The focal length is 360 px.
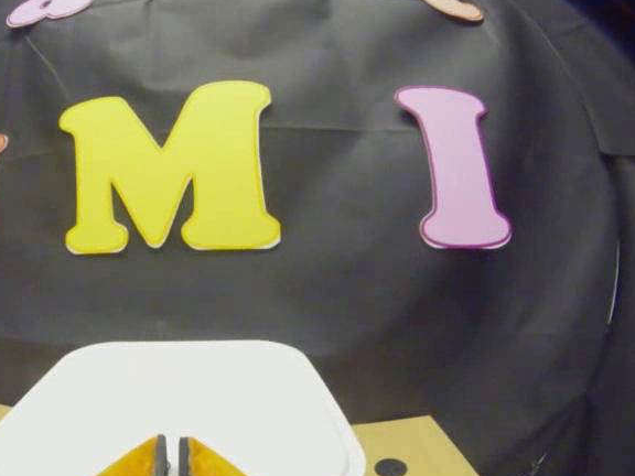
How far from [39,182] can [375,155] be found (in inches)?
21.80

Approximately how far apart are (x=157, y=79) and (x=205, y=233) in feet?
1.024

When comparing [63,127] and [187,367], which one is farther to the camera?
[63,127]

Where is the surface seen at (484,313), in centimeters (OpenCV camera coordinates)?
(30.6, 12.5, 55.8)

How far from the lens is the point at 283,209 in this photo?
0.520 metres

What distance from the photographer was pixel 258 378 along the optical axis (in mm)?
242

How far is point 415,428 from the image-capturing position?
564mm

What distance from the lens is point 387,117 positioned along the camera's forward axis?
1.757 feet

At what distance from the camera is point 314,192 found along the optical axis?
1.718ft

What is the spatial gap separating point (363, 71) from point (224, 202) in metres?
0.356

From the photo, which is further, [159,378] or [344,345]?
[344,345]

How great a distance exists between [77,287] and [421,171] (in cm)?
59.1

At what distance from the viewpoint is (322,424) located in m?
0.182

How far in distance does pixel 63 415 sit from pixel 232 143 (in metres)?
0.463

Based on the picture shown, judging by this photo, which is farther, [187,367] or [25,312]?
[25,312]

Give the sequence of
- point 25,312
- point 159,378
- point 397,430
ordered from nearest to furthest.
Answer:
1. point 159,378
2. point 25,312
3. point 397,430

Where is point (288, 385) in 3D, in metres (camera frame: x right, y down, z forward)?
(-0.016, 0.119, 0.235)

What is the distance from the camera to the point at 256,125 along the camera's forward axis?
514 millimetres

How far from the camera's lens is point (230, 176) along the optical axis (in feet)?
1.672

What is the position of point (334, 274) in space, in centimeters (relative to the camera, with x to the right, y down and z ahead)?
(2.6, 6.0, 52.1)

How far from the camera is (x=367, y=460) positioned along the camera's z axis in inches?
18.36

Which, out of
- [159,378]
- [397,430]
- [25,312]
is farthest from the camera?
[397,430]

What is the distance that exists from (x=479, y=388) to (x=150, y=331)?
62.6 cm
